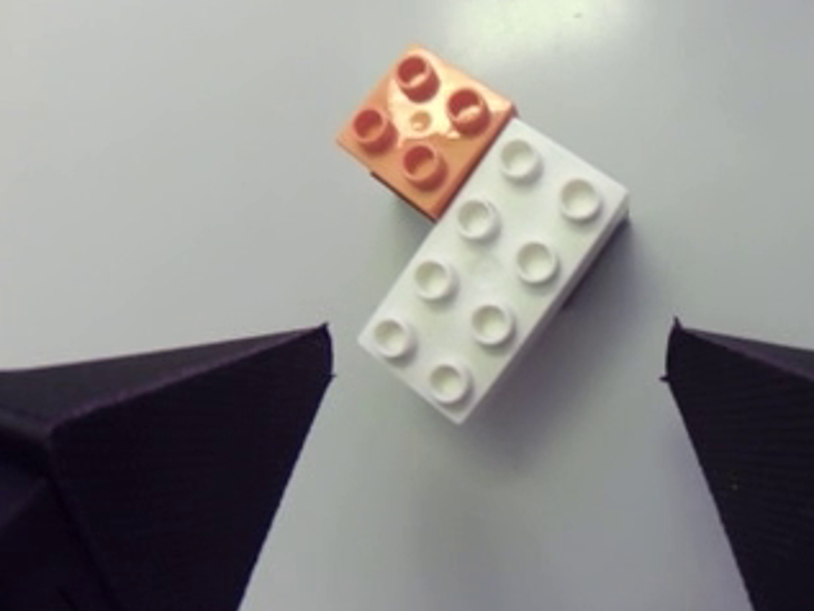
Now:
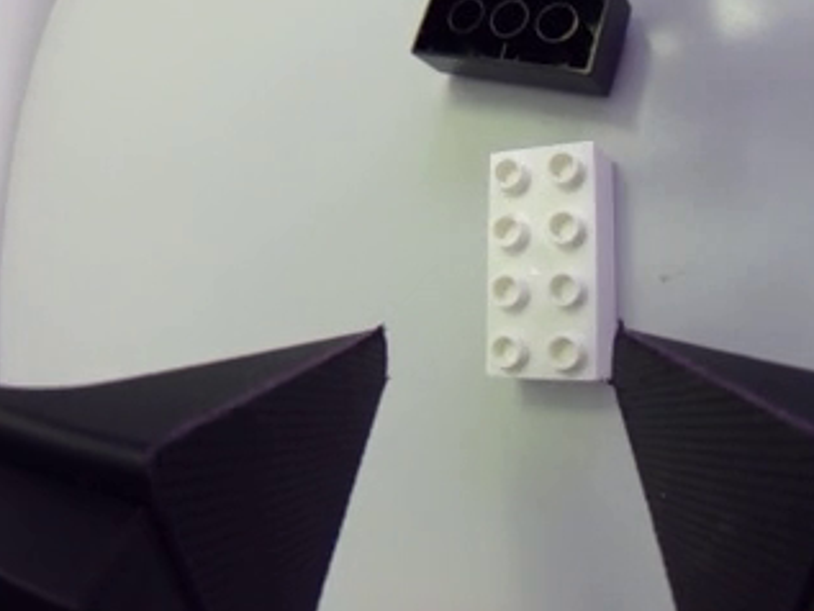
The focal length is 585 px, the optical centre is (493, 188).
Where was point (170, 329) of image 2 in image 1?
[96, 85]
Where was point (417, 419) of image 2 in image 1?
[388, 45]
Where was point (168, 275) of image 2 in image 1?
[98, 36]
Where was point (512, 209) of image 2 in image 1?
moved
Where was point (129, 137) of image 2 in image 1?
out of view
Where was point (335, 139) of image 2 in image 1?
out of view
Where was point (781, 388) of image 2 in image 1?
on the gripper
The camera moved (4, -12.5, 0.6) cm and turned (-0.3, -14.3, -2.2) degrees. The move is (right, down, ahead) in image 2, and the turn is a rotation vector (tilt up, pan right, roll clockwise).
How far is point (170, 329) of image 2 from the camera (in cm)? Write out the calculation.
Same point in image 1: (96, 85)
Lens distortion: too large to triangulate
Depth by eye ~ 25.4 cm
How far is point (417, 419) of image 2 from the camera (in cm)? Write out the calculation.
Same point in image 1: (388, 45)
Lens distortion: too large to triangulate
Depth by eye ~ 18.3 cm
